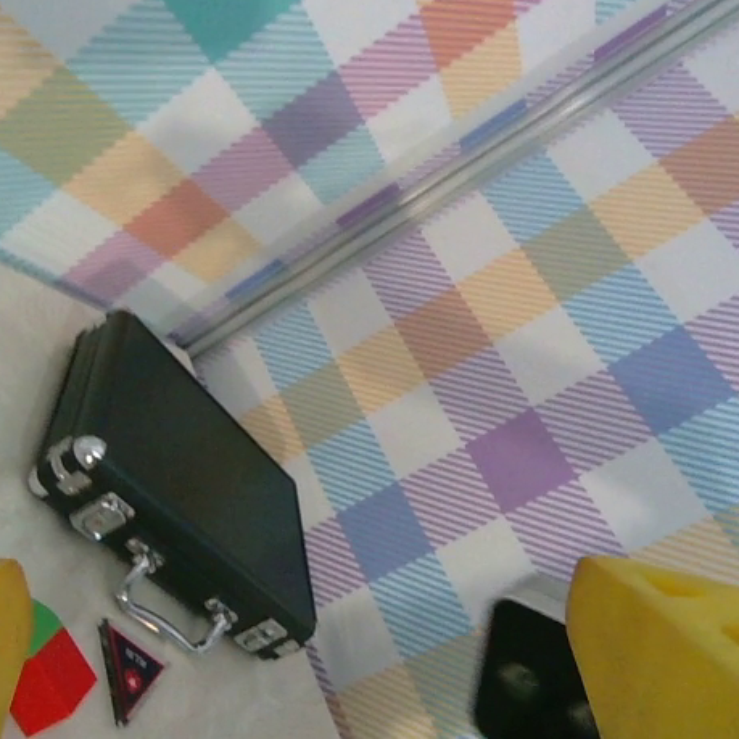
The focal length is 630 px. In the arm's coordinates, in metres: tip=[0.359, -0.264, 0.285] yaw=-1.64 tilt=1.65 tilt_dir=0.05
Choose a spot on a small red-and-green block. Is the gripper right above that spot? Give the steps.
Small red-and-green block: at (52, 675)
Going straight down, the gripper lands: left of the image
Error right in the image ≈ 0.095 m
Error up in the image ≈ 0.190 m
Image right, in the arm's axes = (cos(yaw), sin(yaw)) = (cos(-1.64), sin(-1.64)) = (-0.069, -0.998)
Image up, in the arm's axes = (-sin(yaw), cos(yaw)) = (0.998, -0.069)
Move = error right · image right + error up · image up = 0.095 · (-0.069, -0.998) + 0.190 · (0.998, -0.069) = (0.183, -0.108) m
Target = tip + move = (0.359, -0.264) + (0.183, -0.108) = (0.542, -0.372) m
Length of the move = √(0.183² + (-0.108)²) = 0.212 m
Lined up (within 0.02 m)? 0.212 ≥ 0.02, so no
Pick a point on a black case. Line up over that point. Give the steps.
Black case: at (189, 498)
Going straight down, the gripper lands: left of the image
Error right in the image ≈ 0.115 m
Error up in the image ≈ 0.359 m
Image right, in the arm's axes = (cos(yaw), sin(yaw)) = (cos(-1.64), sin(-1.64)) = (-0.069, -0.998)
Image up, in the arm's axes = (-sin(yaw), cos(yaw)) = (0.998, -0.069)
Move = error right · image right + error up · image up = 0.115 · (-0.069, -0.998) + 0.359 · (0.998, -0.069) = (0.350, -0.140) m
Target = tip + move = (0.359, -0.264) + (0.350, -0.140) = (0.709, -0.404) m
Length of the move = √(0.350² + (-0.140)²) = 0.377 m
Already lined up (within 0.02 m)? 0.377 ≥ 0.02, so no
